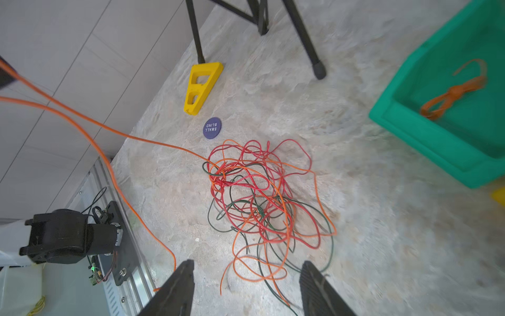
**Question:** How far from the tips of my gripper is the tripod? Tell me briefly.
**Answer:** Estimated at 41.1 cm.

